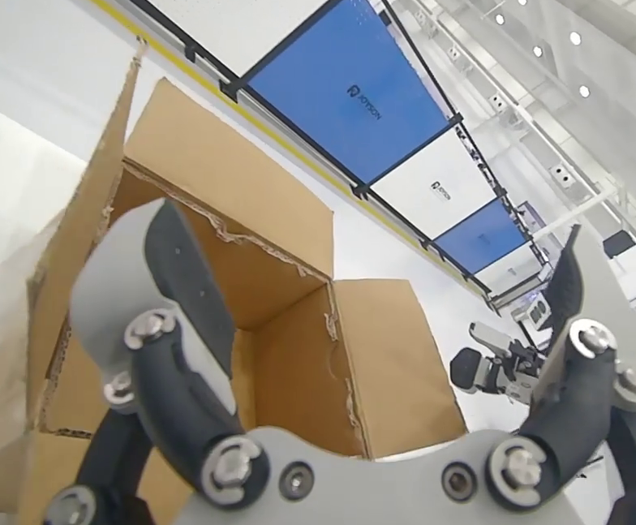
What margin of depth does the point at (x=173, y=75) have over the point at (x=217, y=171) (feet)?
Roughly 5.4 ft farther from the camera.

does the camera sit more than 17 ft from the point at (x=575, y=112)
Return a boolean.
True

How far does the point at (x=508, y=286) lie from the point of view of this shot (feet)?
It's 20.3 ft away.

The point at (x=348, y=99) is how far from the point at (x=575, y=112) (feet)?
Estimated: 24.1 ft.

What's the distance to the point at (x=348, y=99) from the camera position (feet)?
9.1 ft, roughly.

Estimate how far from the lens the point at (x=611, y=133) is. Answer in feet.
About 23.7 ft.

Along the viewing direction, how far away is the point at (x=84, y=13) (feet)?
Roughly 5.7 ft.

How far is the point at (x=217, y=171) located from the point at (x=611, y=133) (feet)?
roughly 31.8 ft

